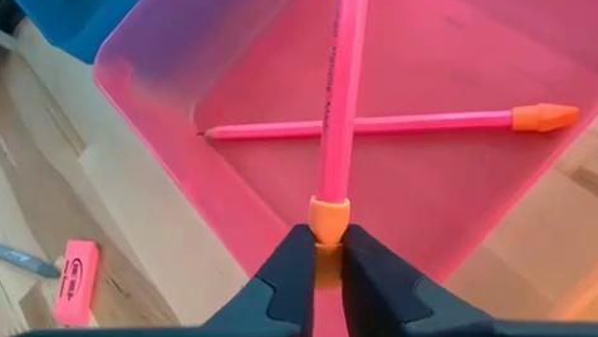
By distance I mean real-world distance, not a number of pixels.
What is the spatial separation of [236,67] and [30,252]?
189mm

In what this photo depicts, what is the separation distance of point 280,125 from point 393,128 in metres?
0.060

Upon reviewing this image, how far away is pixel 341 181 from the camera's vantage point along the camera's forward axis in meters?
0.099

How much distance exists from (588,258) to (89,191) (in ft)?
0.904

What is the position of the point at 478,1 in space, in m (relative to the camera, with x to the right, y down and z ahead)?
(0.090, -0.083, 0.204)

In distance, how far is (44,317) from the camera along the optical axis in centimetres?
24.9

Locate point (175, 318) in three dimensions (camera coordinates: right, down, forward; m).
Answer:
(-0.067, 0.081, 0.216)

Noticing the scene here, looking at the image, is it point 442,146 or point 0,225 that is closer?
point 442,146

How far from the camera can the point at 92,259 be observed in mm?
246

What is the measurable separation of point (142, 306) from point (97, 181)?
93mm

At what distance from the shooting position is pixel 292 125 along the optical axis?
0.718ft

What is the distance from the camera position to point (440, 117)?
19.1 cm

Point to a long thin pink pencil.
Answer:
(333, 72)

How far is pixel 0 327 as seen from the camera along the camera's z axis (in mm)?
260

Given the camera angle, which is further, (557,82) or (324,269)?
(557,82)

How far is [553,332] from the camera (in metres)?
0.035

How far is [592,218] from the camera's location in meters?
0.161

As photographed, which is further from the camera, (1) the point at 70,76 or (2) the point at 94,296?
(1) the point at 70,76
